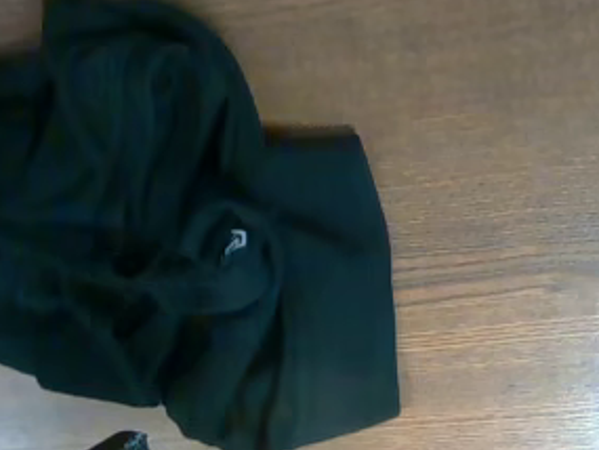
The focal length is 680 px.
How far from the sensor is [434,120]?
37.8 centimetres

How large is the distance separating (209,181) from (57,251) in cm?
9.5

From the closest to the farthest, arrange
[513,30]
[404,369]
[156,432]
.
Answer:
[513,30] < [404,369] < [156,432]

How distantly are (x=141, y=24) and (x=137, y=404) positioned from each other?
8.59 inches

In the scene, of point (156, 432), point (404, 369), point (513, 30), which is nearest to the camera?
point (513, 30)

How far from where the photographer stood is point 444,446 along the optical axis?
1.307ft

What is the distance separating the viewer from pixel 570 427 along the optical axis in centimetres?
37.8

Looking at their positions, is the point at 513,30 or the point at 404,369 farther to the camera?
the point at 404,369

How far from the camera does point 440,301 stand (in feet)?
1.276

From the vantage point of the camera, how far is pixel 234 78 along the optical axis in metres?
0.378

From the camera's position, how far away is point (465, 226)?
0.380 meters

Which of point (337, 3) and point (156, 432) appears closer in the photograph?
point (337, 3)

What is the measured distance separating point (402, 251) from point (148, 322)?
14.9 cm

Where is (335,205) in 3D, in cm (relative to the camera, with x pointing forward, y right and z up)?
(38.7, 2.1, 1.1)

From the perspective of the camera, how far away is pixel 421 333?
1.292 ft

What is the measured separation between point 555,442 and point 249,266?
0.206 metres

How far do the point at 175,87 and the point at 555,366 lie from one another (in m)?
0.260

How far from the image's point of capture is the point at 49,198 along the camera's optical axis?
15.66 inches

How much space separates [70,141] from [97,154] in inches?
0.79

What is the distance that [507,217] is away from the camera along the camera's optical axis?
1.225 feet

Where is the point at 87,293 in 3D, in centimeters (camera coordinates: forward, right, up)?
(40.7, -11.6, -3.8)

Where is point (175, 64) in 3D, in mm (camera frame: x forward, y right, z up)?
(365, -62, 83)

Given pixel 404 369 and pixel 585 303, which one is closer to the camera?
pixel 585 303
